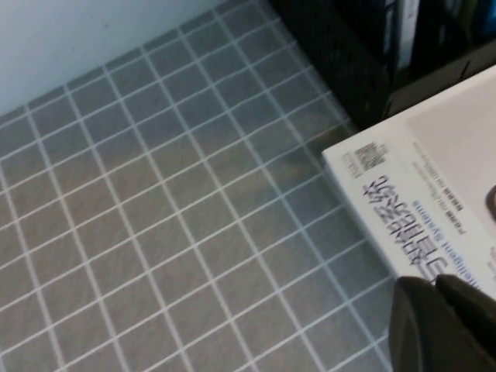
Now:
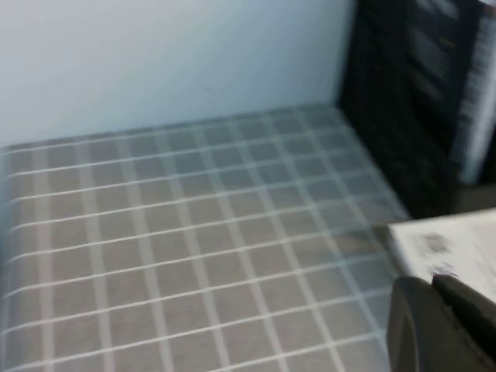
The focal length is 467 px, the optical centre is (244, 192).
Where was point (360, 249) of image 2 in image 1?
[298, 175]
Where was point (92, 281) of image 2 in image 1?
[36, 295]
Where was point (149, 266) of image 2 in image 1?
[88, 262]
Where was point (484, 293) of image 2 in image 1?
[425, 199]
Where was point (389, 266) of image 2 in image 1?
[330, 185]
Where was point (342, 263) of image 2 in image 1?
[282, 196]
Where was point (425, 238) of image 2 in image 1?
[359, 154]
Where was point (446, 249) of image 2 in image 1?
[380, 160]
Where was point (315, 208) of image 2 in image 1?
[247, 139]
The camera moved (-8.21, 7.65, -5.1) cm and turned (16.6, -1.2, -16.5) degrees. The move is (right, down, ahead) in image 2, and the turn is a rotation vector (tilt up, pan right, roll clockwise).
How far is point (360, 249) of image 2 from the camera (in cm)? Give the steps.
Same point in image 1: (298, 175)
Lens distortion: small
Without the rotation = (298, 175) rotated by (-16.6, 1.2, 16.5) degrees = (293, 330)
Parallax in y = 330 - 249 = 81 px
Pixels from centre = 330 - 192 = 138 px
Depth = (focal length · move down - pixels from centre · move ahead) / parallax = (467 · 7.65 - 138 · (-5.1)) / 81 = (3572.55 - (-703.8)) / 81 = 4276.35 / 81 = 52.8 cm
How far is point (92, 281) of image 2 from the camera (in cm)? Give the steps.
Same point in image 1: (36, 295)
Lens distortion: small
Without the rotation = (36, 295) rotated by (-16.6, 1.2, 16.5) degrees = (-14, 376)
Parallax in x = -14 - 92 = -106 px
Pixels from centre = -14 - 244 = -258 px
Depth = (focal length · move right - pixels from centre · move ahead) / parallax = (467 · (-8.21) - (-258) · (-5.1)) / (-106) = (-3834.07 - 1315.8) / (-106) = -5149.87 / (-106) = 48.6 cm
